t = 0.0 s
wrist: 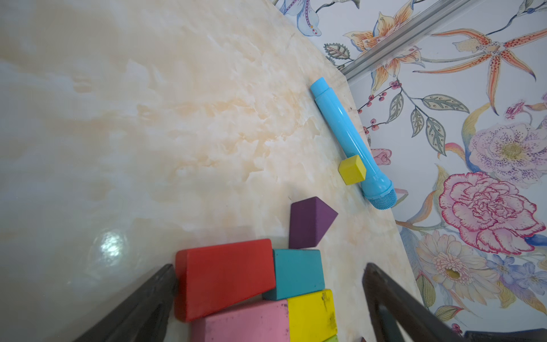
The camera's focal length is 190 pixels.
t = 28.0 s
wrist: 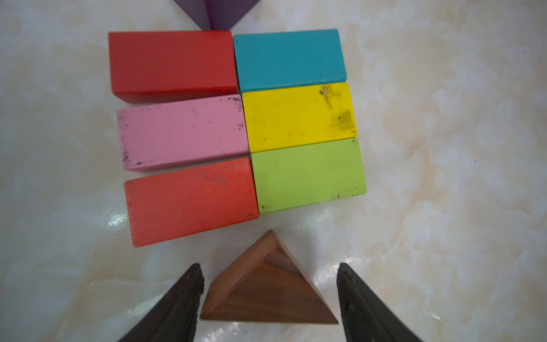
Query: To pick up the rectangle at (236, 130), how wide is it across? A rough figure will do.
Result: Around 29 mm, I'd say.
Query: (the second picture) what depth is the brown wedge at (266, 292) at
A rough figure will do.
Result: Depth: 82 mm.
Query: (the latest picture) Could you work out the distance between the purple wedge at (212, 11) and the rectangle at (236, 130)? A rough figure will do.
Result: roughly 56 mm
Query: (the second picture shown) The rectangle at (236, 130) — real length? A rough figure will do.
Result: Roughly 59 mm.
